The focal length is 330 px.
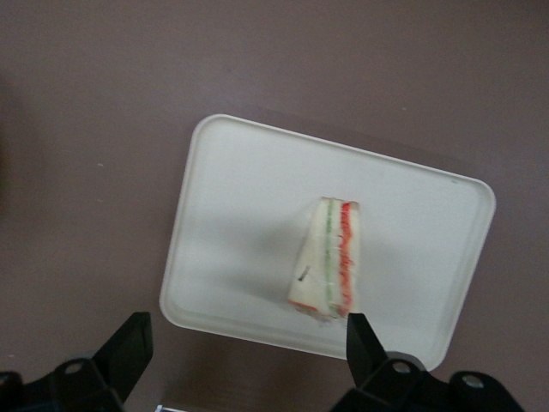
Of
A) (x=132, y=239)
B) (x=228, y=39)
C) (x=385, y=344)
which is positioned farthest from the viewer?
(x=385, y=344)

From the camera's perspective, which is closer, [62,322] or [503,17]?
[503,17]

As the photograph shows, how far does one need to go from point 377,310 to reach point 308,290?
12.4 centimetres

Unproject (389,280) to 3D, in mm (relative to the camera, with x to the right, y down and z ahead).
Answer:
(143, 89, 424)

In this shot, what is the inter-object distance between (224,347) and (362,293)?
0.192 m

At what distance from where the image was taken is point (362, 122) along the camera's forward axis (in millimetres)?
395

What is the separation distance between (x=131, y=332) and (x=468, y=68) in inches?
17.40

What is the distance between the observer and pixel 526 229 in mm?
424

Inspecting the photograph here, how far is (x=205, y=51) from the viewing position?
37.7 centimetres

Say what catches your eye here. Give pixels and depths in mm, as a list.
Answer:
- cream-beige tray [241, 215]: 405 mm
- brown desk [104, 86]: 378 mm

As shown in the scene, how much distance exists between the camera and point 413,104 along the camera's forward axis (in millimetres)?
395

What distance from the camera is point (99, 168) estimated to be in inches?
15.43

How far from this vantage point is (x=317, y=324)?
16.94 inches

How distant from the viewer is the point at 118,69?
376 mm

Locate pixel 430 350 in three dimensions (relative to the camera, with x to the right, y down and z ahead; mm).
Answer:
(205, 187, 441)

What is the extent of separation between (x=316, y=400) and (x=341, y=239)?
0.797 feet

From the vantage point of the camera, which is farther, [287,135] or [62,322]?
[62,322]

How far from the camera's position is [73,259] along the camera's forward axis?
0.407 metres
